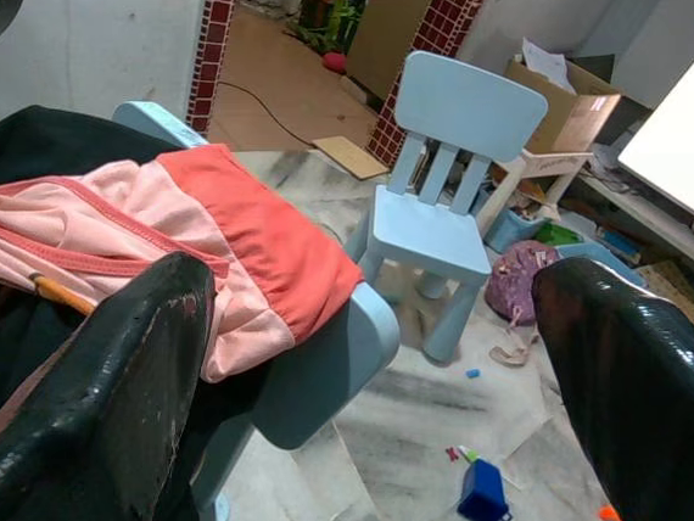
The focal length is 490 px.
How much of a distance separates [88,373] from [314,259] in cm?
30.2

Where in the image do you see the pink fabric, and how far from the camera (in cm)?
[51,290], 24.4 cm

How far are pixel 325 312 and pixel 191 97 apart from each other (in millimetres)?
1165

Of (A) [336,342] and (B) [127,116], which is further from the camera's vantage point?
(B) [127,116]

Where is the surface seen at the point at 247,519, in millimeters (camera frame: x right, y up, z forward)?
(-175, -454, 881)

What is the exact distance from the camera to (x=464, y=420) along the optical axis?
1.217m

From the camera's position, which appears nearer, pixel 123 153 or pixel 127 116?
pixel 123 153

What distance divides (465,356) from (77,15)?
4.190 ft

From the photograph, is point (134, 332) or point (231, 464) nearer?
point (134, 332)

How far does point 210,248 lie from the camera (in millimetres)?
326

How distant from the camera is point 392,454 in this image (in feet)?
3.525

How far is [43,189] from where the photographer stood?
300mm

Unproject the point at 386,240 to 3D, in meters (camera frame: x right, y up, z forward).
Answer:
(0.090, 0.046, 1.139)

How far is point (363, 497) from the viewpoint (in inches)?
38.70

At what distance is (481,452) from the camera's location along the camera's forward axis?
1.166 meters

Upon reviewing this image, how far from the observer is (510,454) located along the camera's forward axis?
3.909 feet

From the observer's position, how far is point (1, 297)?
0.246 m

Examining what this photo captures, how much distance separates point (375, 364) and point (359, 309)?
4.0 cm
